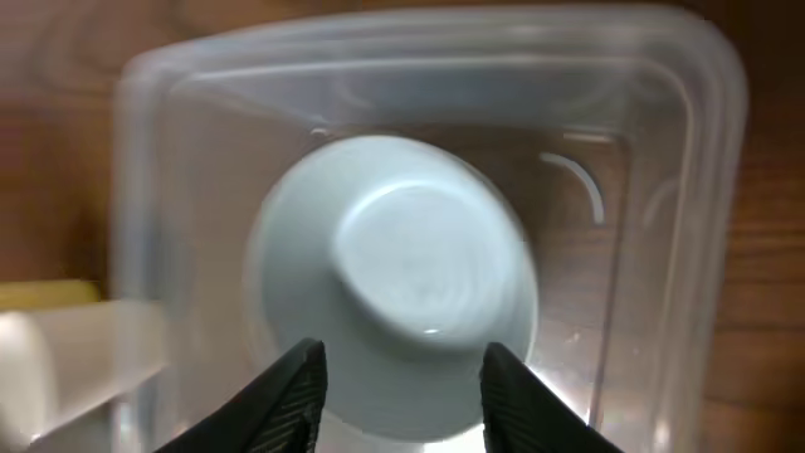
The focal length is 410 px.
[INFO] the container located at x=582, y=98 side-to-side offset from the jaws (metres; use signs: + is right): +0.08
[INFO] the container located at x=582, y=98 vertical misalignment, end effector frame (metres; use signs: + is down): -0.05
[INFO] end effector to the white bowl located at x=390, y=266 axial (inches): 4
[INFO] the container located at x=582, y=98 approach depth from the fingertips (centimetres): 11
